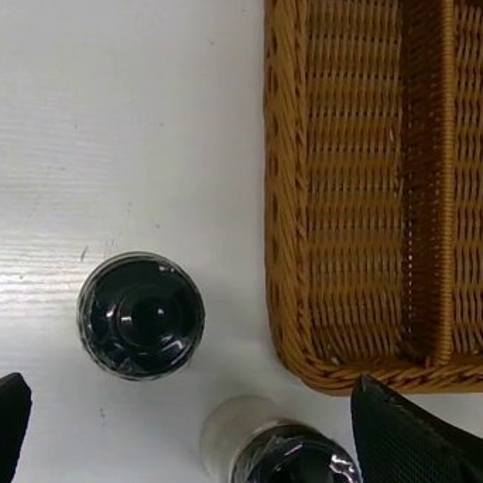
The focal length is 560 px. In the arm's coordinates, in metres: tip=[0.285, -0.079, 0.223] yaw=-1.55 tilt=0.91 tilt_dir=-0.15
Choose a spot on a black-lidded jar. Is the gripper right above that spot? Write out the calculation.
Black-lidded jar: pixel (141, 314)
Going straight down, the gripper lands at: (149, 359)
Offset right in the image: about -0.005 m
Offset up in the image: about 0.019 m
Image right, in the arm's axes = (cos(yaw), sin(yaw)) = (cos(-1.55), sin(-1.55)) = (0.021, -1.000)
Image up, in the arm's axes = (-sin(yaw), cos(yaw)) = (1.000, 0.021)
Move = offset right * image right + offset up * image up = -0.005 * (0.021, -1.000) + 0.019 * (1.000, 0.021) = (0.019, 0.005) m
New position = tip + move = (0.285, -0.079) + (0.019, 0.005) = (0.304, -0.074) m
Distance to move = sqrt(0.019^2 + 0.005^2) = 0.01965 m
Lined up (within 0.02 m)? 0.01965 < 0.02, so yes
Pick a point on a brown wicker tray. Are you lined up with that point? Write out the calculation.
Brown wicker tray: pixel (465, 122)
Going straight down, the gripper lands at: (149, 359)
Offset right in the image: about 0.232 m
Offset up in the image: about 0.160 m
Image right, in the arm's axes = (cos(yaw), sin(yaw)) = (cos(-1.55), sin(-1.55)) = (0.021, -1.000)
Image up, in the arm's axes = (-sin(yaw), cos(yaw)) = (1.000, 0.021)
Move = offset right * image right + offset up * image up = 0.232 * (0.021, -1.000) + 0.160 * (1.000, 0.021) = (0.165, -0.229) m
New position = tip + move = (0.285, -0.079) + (0.165, -0.229) = (0.450, -0.308) m
Distance to move = sqrt(0.165^2 + (-0.229)^2) = 0.282 m
Lined up (within 0.02 m)? 0.282 >= 0.02, so no
